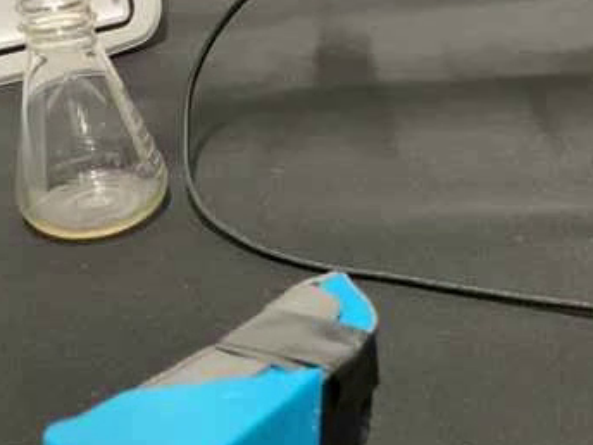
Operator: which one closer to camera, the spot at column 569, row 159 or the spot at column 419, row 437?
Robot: the spot at column 419, row 437
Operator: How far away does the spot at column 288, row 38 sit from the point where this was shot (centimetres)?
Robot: 63.1 cm
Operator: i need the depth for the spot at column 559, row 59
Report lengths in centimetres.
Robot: 55.1 cm
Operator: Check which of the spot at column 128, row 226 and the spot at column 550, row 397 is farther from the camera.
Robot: the spot at column 128, row 226
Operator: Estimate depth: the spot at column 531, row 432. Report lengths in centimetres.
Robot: 26.0 cm
